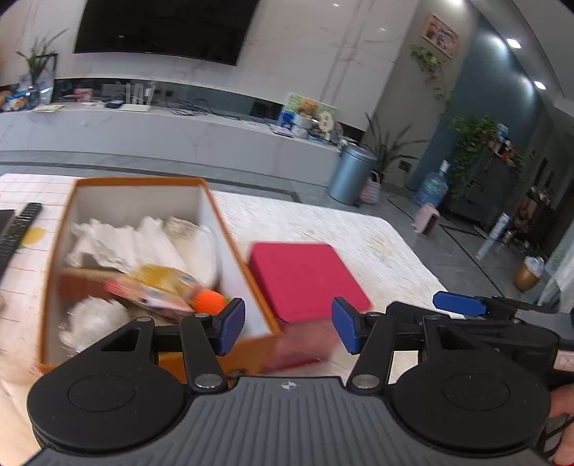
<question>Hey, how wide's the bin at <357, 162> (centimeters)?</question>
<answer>21.8 cm.</answer>
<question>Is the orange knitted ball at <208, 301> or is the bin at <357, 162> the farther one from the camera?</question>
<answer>The bin.</answer>
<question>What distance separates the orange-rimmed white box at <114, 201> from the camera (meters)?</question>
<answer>0.340 m.</answer>
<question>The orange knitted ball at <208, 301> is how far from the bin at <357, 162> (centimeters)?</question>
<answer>163.5 cm.</answer>
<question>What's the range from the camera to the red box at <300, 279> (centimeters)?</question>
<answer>28.4 cm.</answer>
